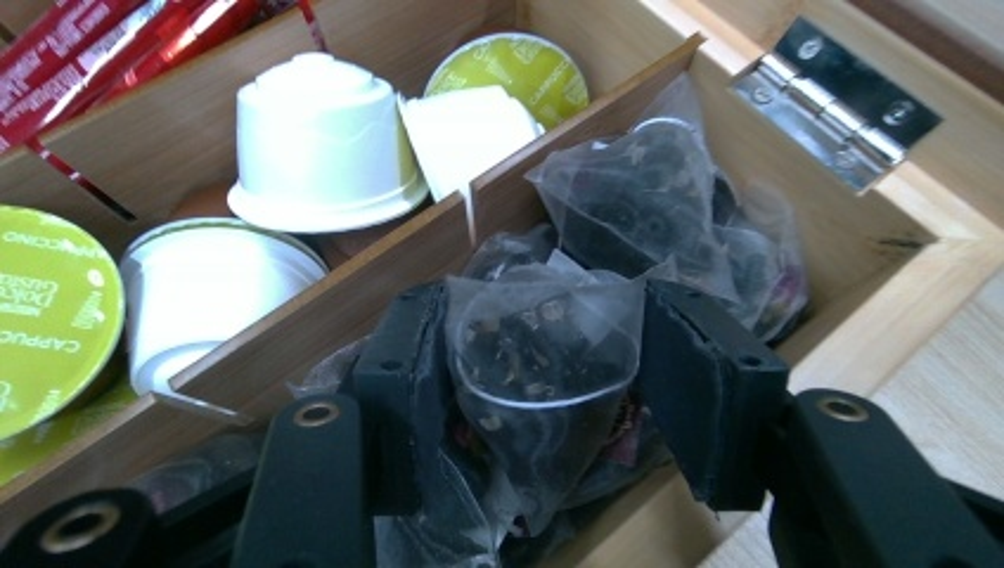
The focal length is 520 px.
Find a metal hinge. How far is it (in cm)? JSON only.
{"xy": [839, 107], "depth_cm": 11.6}
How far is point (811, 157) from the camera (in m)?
0.116
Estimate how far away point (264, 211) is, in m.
0.123
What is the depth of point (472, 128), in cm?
12.9
